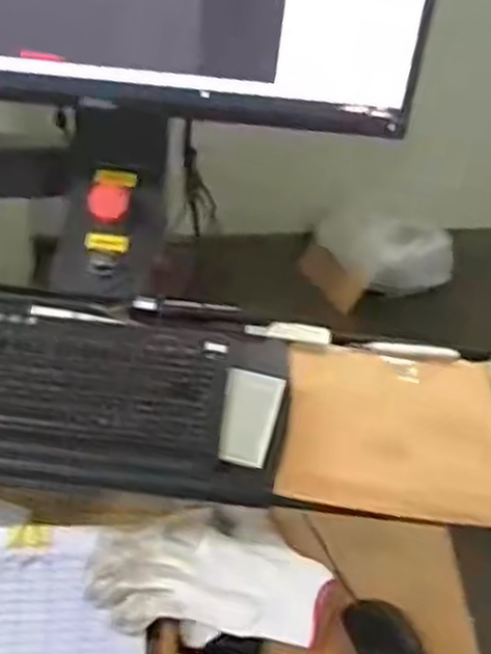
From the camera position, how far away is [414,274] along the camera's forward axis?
2.067 meters

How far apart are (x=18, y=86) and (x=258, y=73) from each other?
22.2 cm

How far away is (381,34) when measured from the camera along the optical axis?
68.8 cm

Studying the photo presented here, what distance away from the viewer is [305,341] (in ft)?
2.564

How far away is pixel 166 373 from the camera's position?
0.684m

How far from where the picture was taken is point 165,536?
74.9 centimetres

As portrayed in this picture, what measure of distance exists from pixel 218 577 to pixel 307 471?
0.159 m

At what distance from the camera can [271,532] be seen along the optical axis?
0.788m

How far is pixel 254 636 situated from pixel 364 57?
51.2 centimetres

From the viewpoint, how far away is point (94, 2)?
687 mm

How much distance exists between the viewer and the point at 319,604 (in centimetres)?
72.5

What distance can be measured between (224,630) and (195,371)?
23.2 centimetres

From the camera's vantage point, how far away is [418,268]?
207.2 centimetres

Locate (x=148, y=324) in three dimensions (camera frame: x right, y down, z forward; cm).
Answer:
(-8.9, -0.2, 74.2)

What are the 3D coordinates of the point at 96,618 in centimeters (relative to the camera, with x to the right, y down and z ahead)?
(-13.8, 26.8, 73.5)

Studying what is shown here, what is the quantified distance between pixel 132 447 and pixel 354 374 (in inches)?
8.35

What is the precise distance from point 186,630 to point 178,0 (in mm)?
542

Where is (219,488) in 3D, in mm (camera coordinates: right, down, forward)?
(-20, 124, 619)
